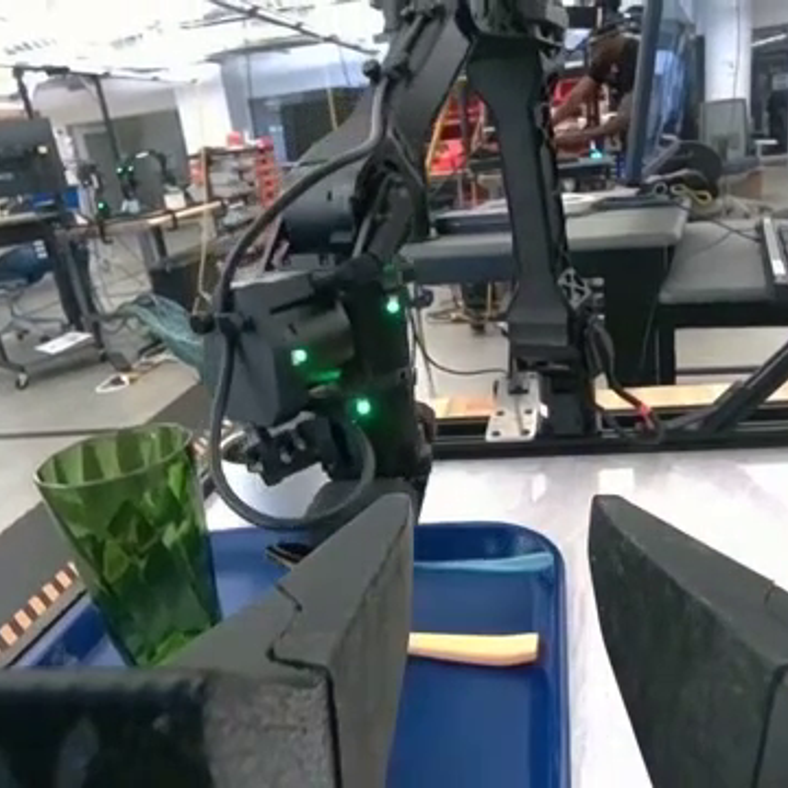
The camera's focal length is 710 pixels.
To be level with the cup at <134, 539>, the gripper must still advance 252mm.
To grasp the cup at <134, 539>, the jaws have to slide left.
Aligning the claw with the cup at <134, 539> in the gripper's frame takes 183mm to the left and 155mm down.
